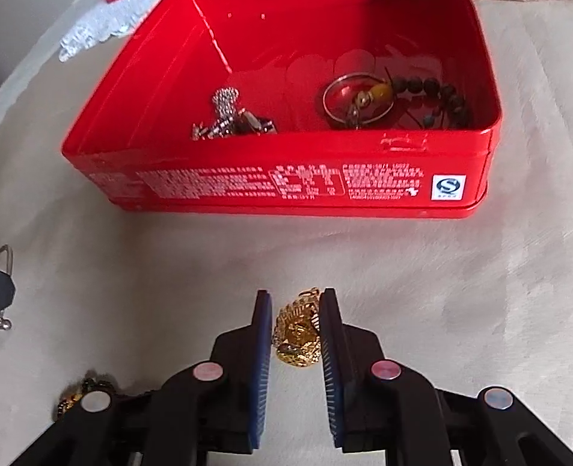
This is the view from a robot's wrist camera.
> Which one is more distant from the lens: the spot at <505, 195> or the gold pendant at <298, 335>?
spot at <505, 195>
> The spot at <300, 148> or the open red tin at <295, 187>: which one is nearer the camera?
spot at <300, 148>
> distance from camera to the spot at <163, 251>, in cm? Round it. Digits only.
23
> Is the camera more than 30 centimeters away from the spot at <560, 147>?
No.
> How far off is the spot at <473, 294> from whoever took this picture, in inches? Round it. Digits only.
6
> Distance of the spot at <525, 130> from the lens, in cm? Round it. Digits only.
19
